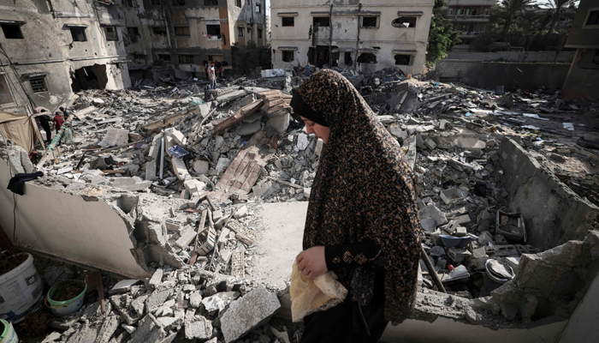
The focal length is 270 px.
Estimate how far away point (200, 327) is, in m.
2.654
